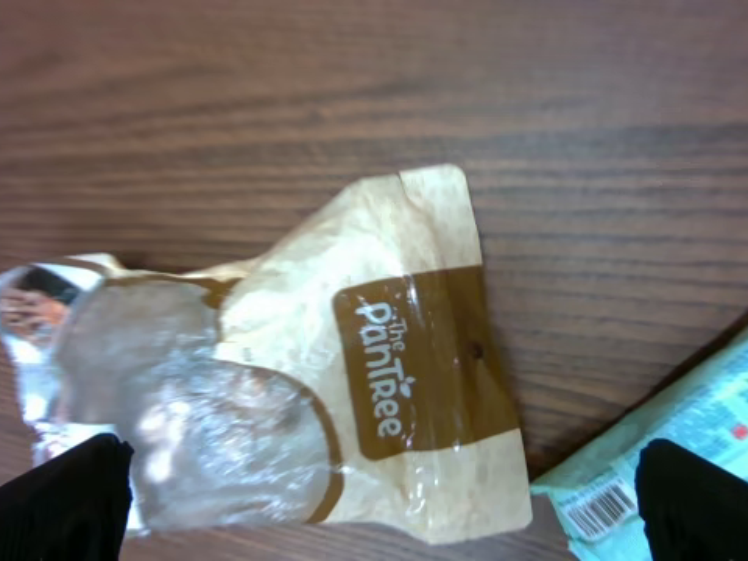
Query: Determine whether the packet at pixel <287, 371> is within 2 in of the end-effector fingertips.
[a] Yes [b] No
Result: b
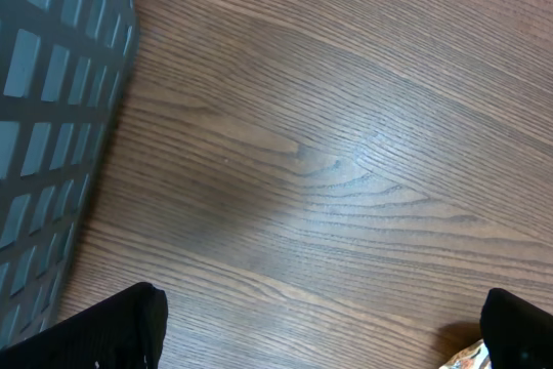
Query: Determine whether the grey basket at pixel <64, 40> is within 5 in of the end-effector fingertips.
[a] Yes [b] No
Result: b
